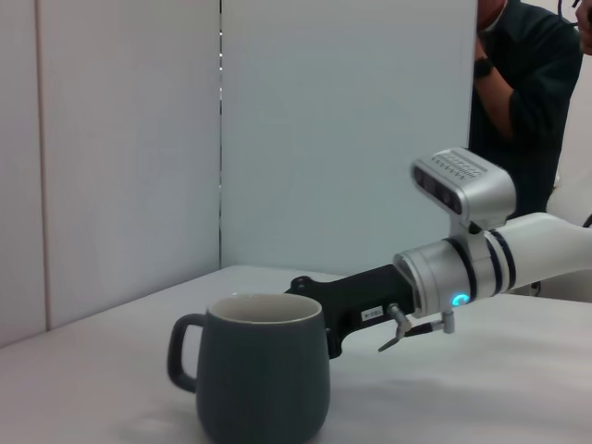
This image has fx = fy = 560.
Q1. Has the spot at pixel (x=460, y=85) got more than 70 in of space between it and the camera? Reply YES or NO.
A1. NO

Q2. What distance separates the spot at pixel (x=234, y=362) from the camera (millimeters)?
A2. Approx. 346 mm

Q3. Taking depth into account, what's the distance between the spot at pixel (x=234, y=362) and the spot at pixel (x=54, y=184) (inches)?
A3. Approx. 13.3 in

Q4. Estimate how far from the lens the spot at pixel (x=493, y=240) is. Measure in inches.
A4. Approx. 17.3 in

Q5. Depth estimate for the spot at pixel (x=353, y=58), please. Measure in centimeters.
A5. Approx. 79.6 cm

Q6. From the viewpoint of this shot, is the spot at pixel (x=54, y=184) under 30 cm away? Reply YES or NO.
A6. NO

